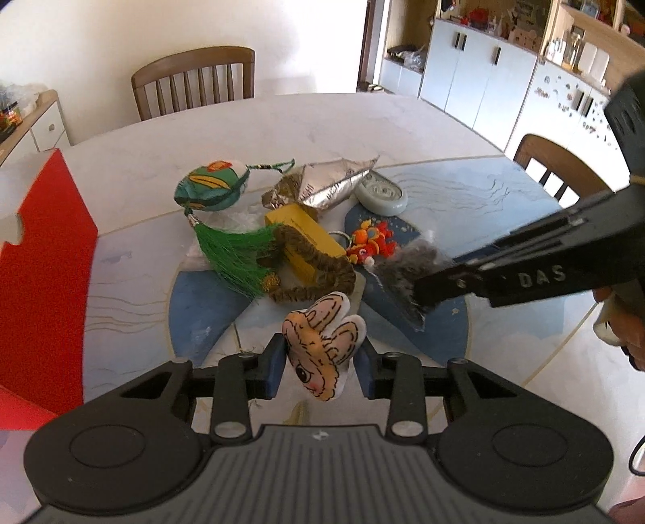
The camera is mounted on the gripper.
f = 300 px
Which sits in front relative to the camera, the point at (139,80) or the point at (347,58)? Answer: The point at (139,80) is closer to the camera.
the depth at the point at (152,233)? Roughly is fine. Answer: The camera is 10 inches from the point at (152,233).
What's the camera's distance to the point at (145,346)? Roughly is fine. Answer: It's roughly 8 inches from the lens.
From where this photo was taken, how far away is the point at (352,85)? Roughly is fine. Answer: About 49 inches.
